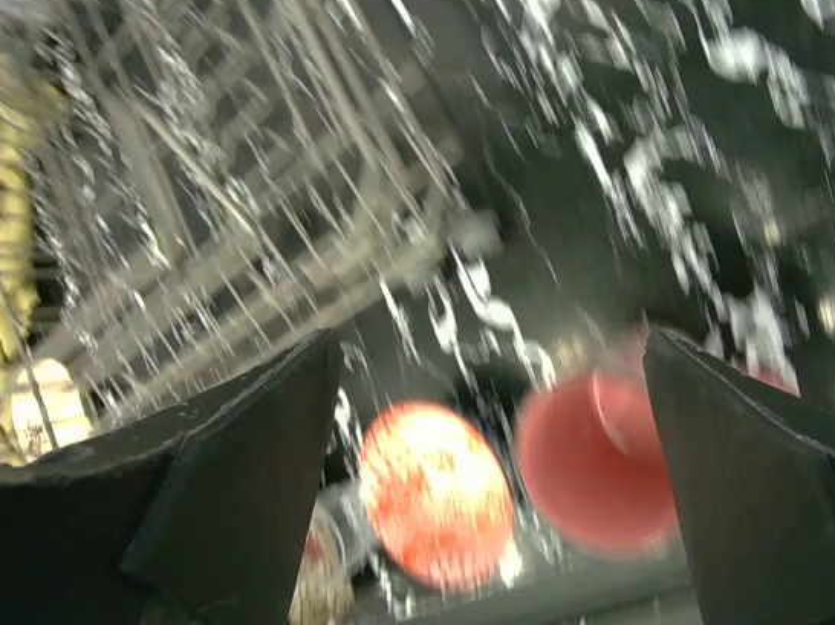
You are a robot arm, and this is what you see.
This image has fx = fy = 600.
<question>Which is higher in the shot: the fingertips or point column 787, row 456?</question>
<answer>the fingertips</answer>
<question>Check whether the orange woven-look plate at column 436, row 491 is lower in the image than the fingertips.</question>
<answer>yes</answer>
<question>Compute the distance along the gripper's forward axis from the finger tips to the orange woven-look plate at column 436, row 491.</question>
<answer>approximately 5.4 centimetres</answer>
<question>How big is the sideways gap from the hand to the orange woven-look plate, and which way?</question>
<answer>left: 3.6 centimetres</answer>
